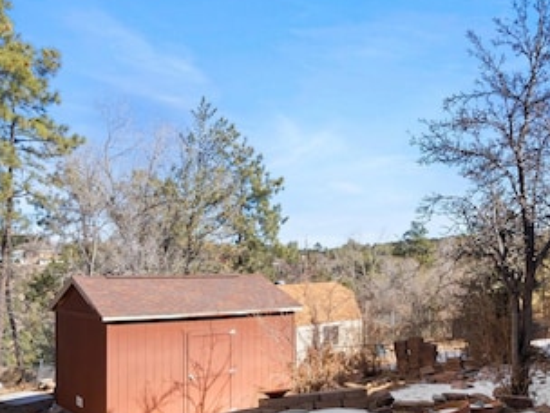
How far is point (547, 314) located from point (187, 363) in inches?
340

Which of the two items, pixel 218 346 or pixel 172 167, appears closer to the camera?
pixel 218 346

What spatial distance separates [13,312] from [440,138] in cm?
1782

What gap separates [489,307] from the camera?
1092 cm

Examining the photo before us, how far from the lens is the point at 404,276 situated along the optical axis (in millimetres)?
20201

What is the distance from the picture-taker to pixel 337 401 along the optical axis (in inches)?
289

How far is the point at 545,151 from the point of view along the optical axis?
25.9 feet

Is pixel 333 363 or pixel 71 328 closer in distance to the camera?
pixel 333 363

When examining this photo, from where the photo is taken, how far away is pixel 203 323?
13.0 meters

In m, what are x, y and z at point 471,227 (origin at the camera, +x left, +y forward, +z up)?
(-2.63, 7.50, -0.29)

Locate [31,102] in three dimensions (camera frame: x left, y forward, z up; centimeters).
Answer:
(811, 2007, 338)

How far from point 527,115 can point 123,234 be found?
16.2 meters

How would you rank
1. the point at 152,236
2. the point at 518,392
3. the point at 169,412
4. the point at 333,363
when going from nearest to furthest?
the point at 518,392
the point at 333,363
the point at 169,412
the point at 152,236

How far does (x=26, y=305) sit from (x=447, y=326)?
51.4 feet

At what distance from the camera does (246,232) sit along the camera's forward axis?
77.2 ft

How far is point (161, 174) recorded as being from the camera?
2179 centimetres

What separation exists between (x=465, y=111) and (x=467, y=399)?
3697mm

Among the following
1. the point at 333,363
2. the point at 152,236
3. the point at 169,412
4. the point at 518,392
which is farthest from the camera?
the point at 152,236

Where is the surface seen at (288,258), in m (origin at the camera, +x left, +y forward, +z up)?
(-0.64, 25.21, -2.36)

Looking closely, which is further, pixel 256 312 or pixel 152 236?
pixel 152 236

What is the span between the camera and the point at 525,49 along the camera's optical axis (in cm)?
756

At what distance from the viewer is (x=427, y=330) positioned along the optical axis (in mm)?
13255

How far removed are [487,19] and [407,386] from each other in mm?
5561
